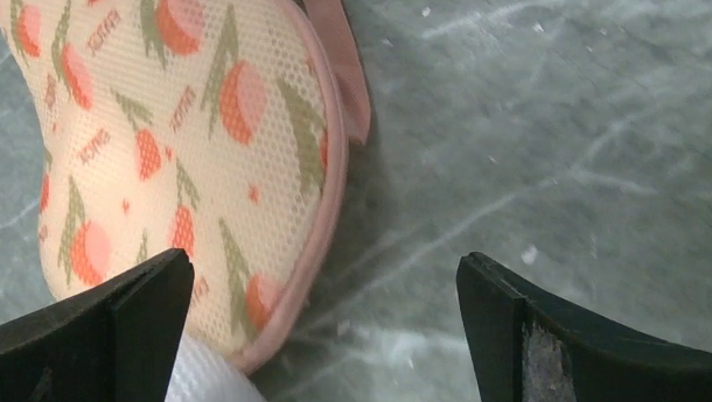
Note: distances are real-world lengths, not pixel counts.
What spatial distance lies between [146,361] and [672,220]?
173mm

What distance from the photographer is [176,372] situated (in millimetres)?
172

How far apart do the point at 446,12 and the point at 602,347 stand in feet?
0.564

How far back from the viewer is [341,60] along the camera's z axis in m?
0.219

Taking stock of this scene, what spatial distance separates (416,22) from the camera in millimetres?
219

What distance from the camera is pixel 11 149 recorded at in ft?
1.008

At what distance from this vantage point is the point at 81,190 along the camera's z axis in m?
0.232

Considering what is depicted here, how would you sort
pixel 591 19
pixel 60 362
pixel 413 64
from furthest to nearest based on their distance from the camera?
1. pixel 413 64
2. pixel 591 19
3. pixel 60 362

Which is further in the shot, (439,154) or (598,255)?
(439,154)

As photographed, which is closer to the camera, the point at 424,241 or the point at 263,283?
the point at 263,283

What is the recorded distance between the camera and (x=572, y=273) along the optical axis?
18.8 cm

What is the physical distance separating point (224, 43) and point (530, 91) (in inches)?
4.68

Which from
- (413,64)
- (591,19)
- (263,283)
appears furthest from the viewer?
(413,64)

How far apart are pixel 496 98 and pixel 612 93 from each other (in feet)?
0.136

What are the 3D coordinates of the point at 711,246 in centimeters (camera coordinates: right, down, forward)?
(12.0, 1.5, 17.3)

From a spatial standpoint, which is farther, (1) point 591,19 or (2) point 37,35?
(2) point 37,35

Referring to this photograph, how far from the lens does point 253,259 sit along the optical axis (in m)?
0.175

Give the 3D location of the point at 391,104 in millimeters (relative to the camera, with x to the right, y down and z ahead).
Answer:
(15, -42, 219)

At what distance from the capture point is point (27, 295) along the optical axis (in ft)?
0.951

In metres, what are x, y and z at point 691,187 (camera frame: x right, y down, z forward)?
(0.116, -0.005, 0.177)

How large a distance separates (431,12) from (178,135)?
11.8 cm

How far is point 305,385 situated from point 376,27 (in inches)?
6.35

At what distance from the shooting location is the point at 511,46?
0.203 m
